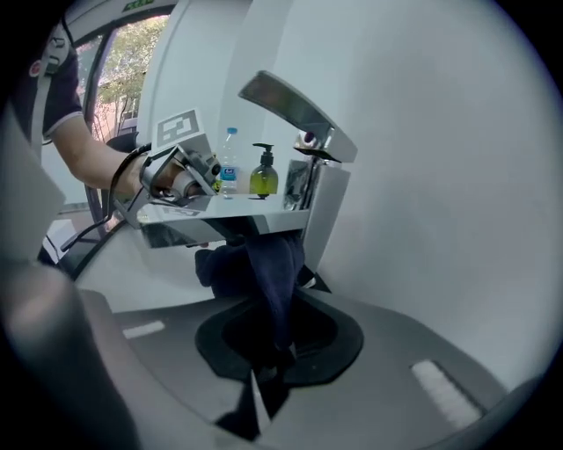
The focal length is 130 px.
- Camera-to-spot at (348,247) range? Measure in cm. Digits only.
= 15.7
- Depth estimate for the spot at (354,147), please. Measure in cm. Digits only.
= 9.4
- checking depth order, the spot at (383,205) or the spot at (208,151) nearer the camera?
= spot at (383,205)
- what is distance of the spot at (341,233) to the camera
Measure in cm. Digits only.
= 16.7
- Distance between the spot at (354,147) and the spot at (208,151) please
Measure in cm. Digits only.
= 16.9
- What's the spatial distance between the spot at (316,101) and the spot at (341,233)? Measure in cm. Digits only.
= 24.9
